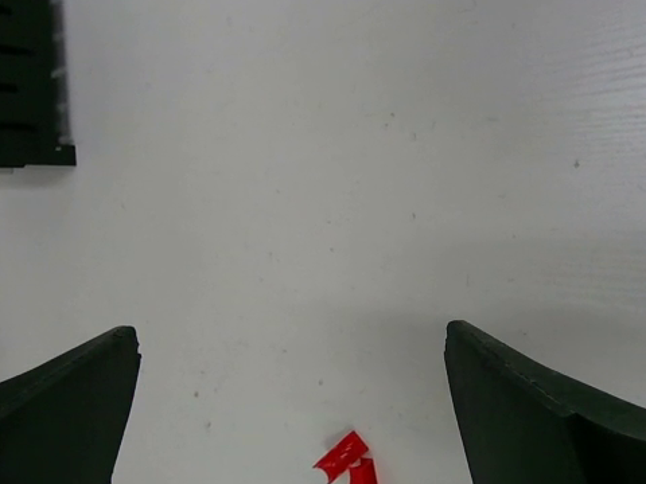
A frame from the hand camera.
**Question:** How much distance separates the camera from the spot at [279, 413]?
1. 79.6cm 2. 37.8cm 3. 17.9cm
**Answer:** 2

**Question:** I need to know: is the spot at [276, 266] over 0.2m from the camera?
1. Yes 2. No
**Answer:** 1

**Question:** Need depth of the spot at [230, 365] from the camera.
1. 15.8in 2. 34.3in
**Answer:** 1

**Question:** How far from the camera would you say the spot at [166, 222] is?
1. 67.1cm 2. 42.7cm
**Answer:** 2

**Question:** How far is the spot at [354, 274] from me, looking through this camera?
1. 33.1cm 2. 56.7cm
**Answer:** 1

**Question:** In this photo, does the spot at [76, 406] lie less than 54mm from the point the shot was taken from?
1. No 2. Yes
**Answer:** 1

